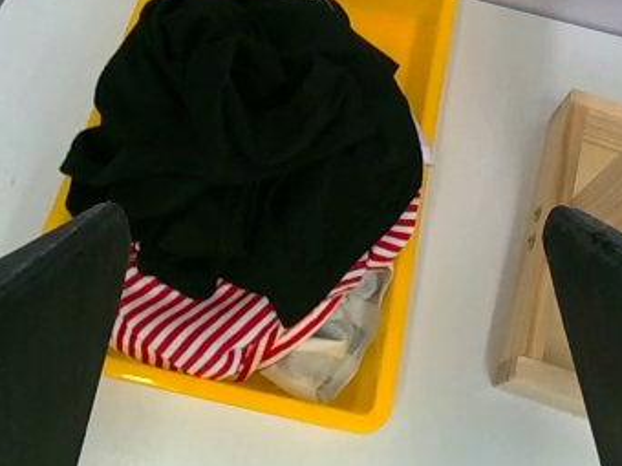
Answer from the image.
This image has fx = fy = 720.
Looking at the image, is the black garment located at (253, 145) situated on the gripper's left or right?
left

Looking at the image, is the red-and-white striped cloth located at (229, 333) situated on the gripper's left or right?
left

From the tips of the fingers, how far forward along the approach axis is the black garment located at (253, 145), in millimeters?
160 millimeters

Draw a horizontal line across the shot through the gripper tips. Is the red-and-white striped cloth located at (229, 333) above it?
no

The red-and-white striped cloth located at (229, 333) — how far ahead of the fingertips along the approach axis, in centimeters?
9.7 centimeters

